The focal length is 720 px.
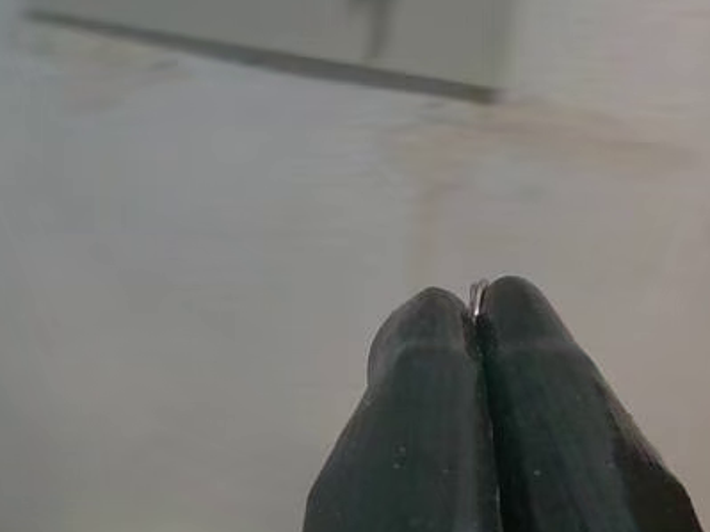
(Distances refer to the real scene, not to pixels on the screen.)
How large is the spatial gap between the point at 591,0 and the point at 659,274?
16.4 centimetres

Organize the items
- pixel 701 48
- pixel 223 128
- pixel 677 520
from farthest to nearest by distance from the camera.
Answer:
pixel 223 128 > pixel 701 48 > pixel 677 520

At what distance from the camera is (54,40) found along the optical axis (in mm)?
446

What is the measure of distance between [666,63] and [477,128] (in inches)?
4.20

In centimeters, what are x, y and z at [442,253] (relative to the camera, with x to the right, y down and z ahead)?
(5.4, -0.8, 44.9)

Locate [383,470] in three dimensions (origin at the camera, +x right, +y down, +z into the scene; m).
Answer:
(0.002, 0.017, 0.062)

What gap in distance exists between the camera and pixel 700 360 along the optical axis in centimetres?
44.2

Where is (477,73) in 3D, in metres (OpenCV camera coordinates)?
(0.068, -0.106, 0.399)

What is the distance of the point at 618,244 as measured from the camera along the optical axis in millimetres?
423

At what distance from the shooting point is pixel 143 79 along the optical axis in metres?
0.444

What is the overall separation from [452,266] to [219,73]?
18.0cm

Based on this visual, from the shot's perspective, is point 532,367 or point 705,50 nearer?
point 532,367

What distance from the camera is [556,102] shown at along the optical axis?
0.398 metres

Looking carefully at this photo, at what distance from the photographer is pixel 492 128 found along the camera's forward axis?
411 mm

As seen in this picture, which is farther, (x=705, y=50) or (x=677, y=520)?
(x=705, y=50)

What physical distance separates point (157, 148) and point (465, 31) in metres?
0.202

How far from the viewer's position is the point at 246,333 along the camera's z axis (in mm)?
502

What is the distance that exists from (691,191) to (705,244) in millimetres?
35

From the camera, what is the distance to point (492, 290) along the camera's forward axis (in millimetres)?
95

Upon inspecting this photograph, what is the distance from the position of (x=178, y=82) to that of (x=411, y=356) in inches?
15.73

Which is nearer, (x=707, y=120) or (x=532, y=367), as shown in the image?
(x=532, y=367)

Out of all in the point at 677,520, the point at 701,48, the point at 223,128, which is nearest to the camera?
the point at 677,520

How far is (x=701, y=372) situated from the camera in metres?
0.444
